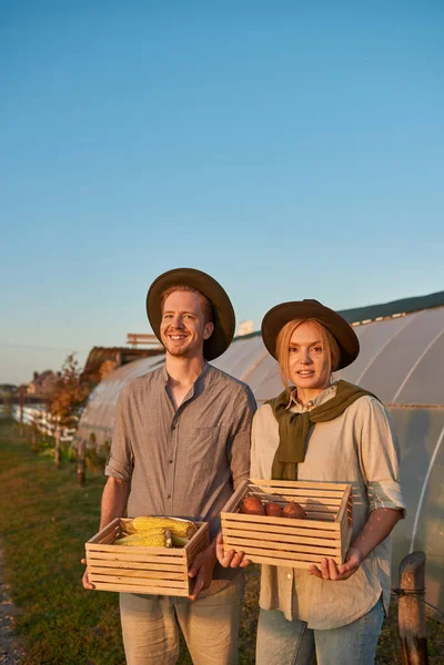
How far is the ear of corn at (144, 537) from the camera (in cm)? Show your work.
Edge pixels: (114, 541), (165, 541)
Physical size ~ 19.9 cm
Size in pixels = 165 - 114 = 51 px
Focal length ~ 560 px
Depth = focal length * physical size / size in pixels = 560 * 19.9 / 51 = 218.5 cm
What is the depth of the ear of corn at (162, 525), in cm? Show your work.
Edge pixels: (130, 523), (196, 529)
Physical size ~ 26.2 cm
Size in pixels = sqrt((196 - 130)**2 + (529 - 523)**2) = 66 px
Depth = focal length * physical size / size in pixels = 560 * 26.2 / 66 = 222.3 cm
